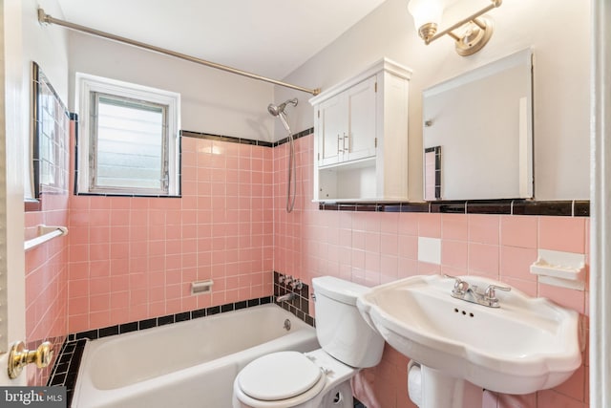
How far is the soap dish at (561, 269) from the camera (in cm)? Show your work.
Edge pixels: (530, 266), (586, 273)
True span ~ 19.0 cm
Span in the image = sqrt((586 - 530)**2 + (273 - 266)**2) = 56 px
Focal length ~ 280 px
Distance = focal length * true span / span in the image = 280 * 19.0 / 56 = 95.0 cm
